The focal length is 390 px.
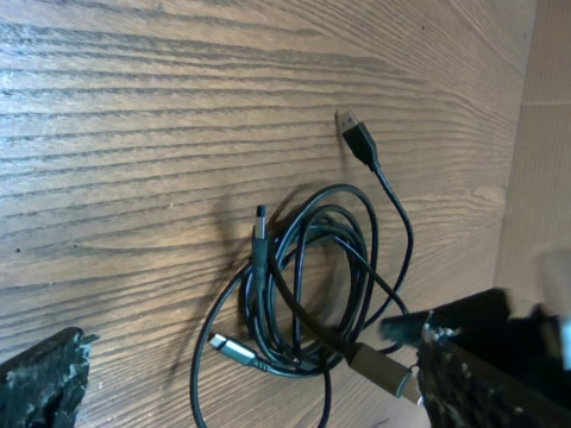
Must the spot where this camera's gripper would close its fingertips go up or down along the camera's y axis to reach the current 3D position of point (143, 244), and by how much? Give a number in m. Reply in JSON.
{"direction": "up", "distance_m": 0.020}

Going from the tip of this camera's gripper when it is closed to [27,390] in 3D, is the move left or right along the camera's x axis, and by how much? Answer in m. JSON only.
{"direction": "left", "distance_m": 0.040}

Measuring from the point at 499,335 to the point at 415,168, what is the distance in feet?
0.697

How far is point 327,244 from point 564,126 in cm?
67.3

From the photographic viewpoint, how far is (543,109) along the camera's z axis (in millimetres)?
757

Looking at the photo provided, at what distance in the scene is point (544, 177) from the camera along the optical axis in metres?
0.765

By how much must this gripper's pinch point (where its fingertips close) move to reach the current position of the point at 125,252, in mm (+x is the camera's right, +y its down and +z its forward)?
(-64, -16, 74)

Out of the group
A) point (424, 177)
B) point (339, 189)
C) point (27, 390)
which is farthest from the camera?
point (424, 177)

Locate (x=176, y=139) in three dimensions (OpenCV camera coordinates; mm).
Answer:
(-52, -35, 181)

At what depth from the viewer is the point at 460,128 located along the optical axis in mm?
509

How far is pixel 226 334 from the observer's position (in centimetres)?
22.9

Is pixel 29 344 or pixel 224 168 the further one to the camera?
pixel 224 168

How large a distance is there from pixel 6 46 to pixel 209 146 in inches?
3.74

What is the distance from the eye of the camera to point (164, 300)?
0.190 m

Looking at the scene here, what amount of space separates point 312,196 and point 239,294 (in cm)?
8.2

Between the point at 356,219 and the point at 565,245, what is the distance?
0.630 m

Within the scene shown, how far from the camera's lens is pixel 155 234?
180mm

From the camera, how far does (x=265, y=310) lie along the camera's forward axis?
23.7cm

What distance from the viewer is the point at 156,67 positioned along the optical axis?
167mm

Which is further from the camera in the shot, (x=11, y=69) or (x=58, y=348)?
(x=11, y=69)

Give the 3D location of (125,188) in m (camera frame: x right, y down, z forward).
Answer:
(-0.070, -0.011, 0.164)

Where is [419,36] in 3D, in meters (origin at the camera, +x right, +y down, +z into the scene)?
(0.125, -0.168, 0.372)

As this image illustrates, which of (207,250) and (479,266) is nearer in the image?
(207,250)

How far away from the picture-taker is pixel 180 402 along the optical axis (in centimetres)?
20.8

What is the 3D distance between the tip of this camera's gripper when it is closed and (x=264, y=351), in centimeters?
15.8

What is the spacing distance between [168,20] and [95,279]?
0.388 feet

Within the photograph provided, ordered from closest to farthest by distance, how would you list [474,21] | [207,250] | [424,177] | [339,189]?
[207,250] < [339,189] < [424,177] < [474,21]
